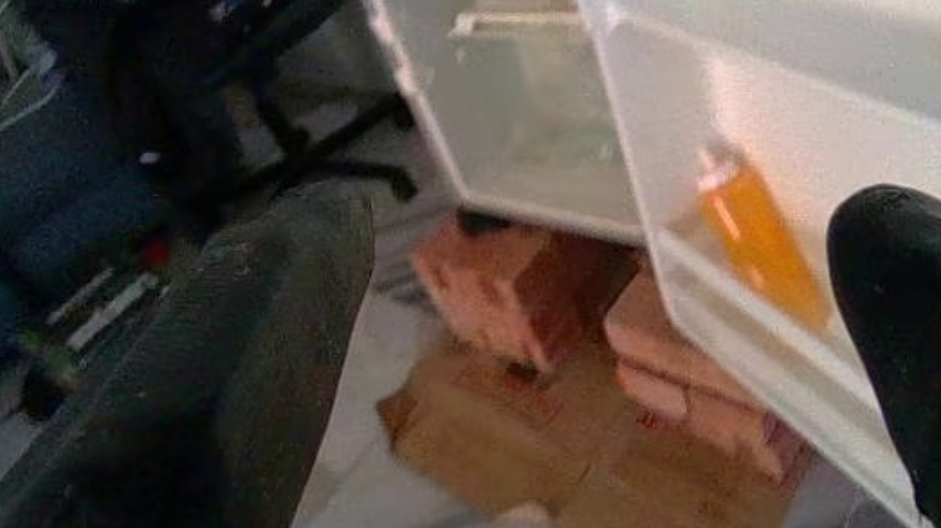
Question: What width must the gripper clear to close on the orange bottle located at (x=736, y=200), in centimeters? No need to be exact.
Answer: about 6 cm

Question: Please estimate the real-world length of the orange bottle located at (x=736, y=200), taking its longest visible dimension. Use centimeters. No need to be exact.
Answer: about 16 cm

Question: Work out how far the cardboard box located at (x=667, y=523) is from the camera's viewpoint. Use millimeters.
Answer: about 872 mm

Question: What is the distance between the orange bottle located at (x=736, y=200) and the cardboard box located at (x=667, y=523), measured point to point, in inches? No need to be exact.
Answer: about 18 in

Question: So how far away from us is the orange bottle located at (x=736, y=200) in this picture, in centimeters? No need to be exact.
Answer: about 63 cm

